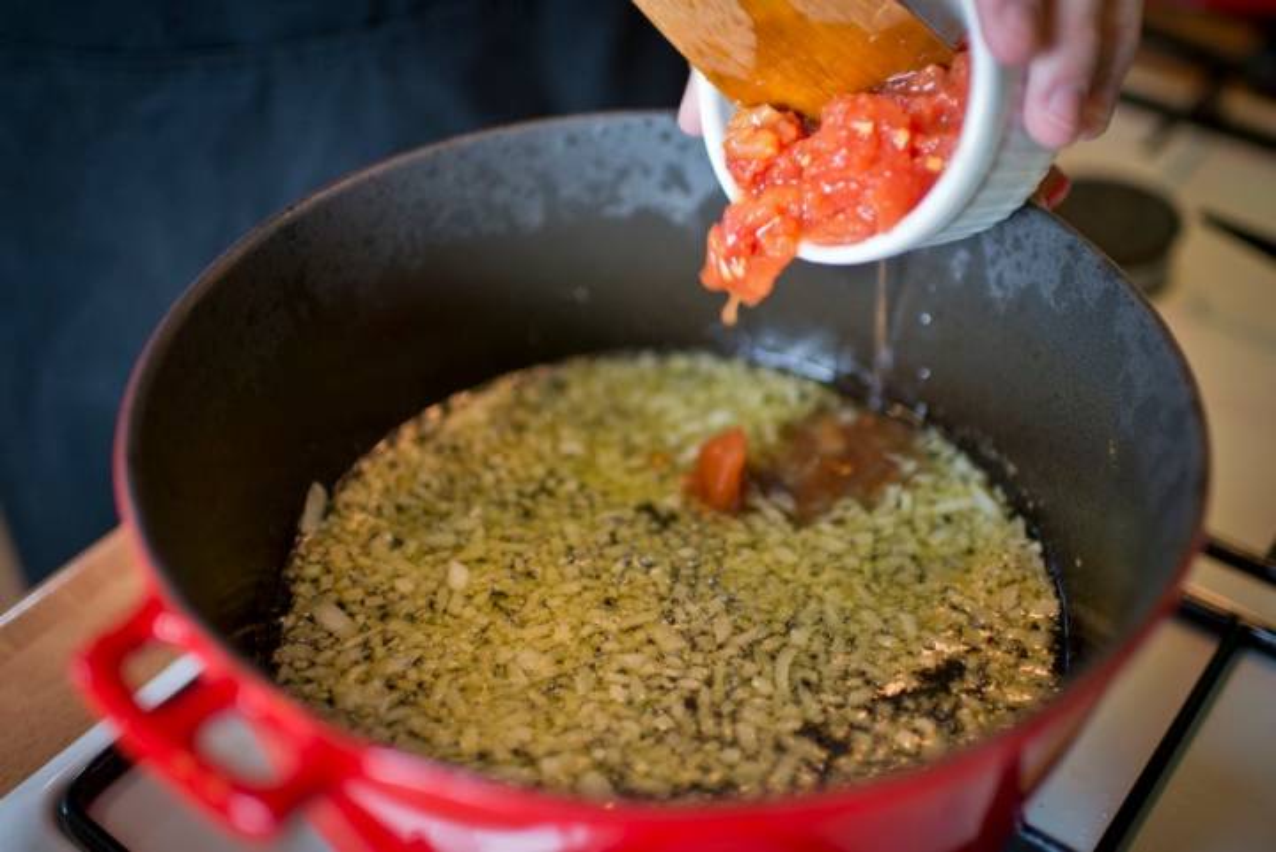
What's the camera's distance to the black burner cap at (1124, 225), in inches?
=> About 30.4 in.
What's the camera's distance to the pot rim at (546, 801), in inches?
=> About 17.1 in.
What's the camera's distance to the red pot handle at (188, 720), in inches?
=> About 18.7 in.
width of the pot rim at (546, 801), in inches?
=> About 9.0 in.
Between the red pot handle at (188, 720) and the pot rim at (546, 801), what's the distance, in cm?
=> About 10.1 cm.
